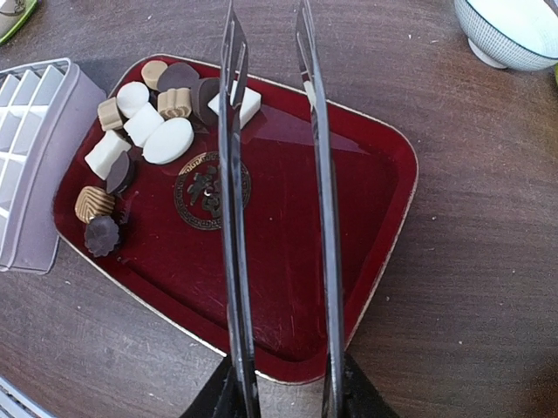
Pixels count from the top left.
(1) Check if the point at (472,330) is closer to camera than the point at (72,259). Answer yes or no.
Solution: yes
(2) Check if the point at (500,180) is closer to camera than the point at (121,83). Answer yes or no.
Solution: yes
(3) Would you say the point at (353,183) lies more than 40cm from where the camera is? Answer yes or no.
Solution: no
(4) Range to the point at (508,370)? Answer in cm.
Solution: 14.4cm
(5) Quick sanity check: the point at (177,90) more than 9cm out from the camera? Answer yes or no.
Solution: yes
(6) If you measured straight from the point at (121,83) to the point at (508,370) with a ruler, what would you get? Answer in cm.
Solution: 37.3cm
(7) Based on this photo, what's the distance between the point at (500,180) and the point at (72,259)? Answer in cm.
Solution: 33.8cm
